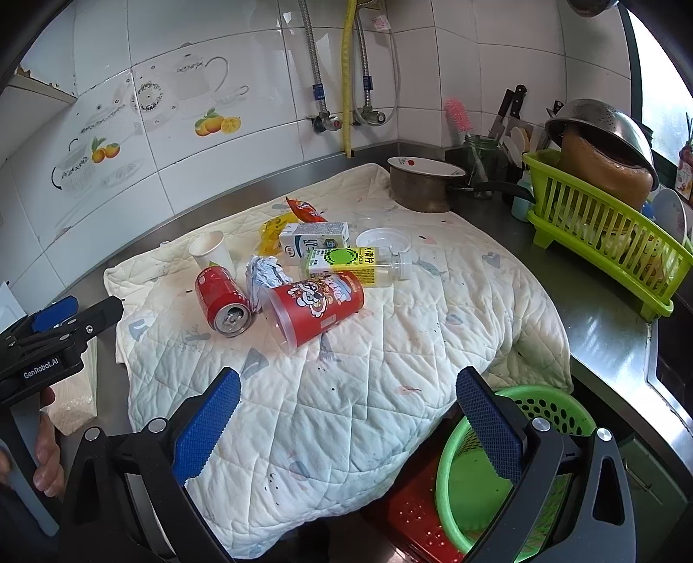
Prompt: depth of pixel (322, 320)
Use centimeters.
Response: approx. 30.7 cm

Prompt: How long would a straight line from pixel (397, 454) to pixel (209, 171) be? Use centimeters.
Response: approx. 60.2 cm

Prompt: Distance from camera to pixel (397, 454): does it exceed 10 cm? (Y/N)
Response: Y

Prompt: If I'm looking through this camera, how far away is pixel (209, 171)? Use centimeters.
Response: approx. 46.9 cm

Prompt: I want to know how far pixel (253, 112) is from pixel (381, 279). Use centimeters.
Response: approx. 45.0 cm

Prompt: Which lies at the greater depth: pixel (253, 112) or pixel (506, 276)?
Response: pixel (253, 112)

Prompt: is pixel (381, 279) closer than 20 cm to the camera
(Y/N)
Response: N

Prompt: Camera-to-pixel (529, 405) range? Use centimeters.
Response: approx. 32.1 cm

